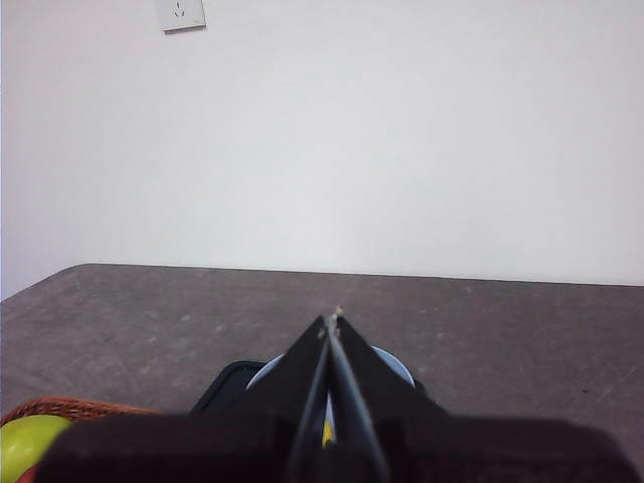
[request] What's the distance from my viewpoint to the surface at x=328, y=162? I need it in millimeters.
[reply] about 817 millimeters
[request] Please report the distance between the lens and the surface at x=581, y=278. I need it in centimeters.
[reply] about 76.2 centimeters
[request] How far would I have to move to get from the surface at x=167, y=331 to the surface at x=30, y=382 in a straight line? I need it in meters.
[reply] about 0.191 meters
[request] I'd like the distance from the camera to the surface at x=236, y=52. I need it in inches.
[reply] about 31.2 inches
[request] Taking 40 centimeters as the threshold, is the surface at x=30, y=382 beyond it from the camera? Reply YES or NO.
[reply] YES
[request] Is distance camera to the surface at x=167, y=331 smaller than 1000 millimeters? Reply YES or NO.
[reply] YES
